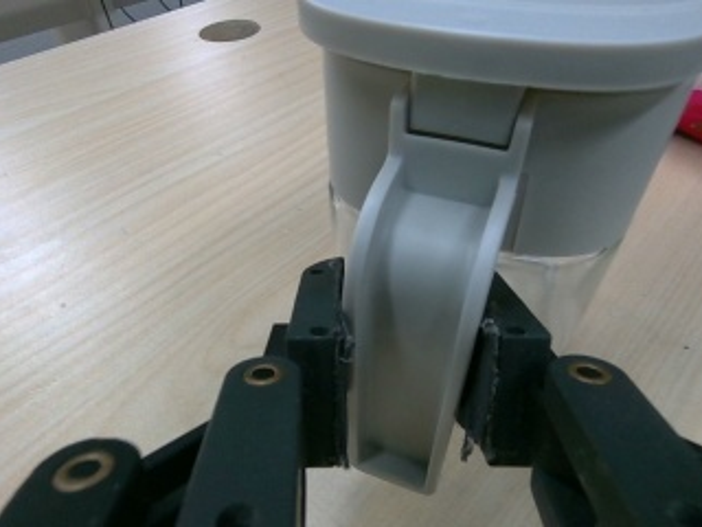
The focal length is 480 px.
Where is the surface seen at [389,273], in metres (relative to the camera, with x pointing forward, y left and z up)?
(0.078, -0.006, -0.002)

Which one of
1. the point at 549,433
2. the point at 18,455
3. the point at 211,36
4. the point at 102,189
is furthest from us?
the point at 211,36

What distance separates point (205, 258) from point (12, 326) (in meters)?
0.073

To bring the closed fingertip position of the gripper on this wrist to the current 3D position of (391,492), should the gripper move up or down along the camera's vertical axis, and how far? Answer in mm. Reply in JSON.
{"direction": "down", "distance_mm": 56}

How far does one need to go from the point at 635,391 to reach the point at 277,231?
0.542ft

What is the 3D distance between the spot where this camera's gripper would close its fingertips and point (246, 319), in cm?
8.1

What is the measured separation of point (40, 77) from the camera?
334mm

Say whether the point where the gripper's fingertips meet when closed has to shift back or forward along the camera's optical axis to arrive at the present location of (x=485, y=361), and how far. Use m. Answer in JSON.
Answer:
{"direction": "back", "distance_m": 0.037}

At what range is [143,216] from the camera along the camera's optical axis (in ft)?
0.723

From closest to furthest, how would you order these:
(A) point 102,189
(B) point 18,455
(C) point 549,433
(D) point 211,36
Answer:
(C) point 549,433, (B) point 18,455, (A) point 102,189, (D) point 211,36

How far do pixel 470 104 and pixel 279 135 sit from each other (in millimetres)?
211

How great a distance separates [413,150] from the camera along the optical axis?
0.077 m

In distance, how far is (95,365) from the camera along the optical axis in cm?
16.4

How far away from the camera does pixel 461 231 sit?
76 mm

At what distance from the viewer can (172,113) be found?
0.290 metres

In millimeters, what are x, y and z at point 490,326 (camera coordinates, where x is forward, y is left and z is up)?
(76, -22, -10)

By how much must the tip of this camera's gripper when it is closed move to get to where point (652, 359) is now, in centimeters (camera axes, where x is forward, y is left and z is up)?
(4.4, -9.0, -2.5)

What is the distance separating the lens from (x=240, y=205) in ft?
0.733

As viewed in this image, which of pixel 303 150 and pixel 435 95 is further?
pixel 303 150

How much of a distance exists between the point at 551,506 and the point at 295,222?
0.539 ft

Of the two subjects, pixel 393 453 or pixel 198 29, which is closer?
pixel 393 453

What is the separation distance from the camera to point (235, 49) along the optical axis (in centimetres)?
35.7

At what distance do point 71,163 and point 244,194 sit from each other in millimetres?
103

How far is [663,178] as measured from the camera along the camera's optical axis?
0.228 meters

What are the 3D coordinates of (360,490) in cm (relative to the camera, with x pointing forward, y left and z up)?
(13.2, -0.3, -6.3)

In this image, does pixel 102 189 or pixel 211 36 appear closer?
pixel 102 189

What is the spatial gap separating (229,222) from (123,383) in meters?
0.083
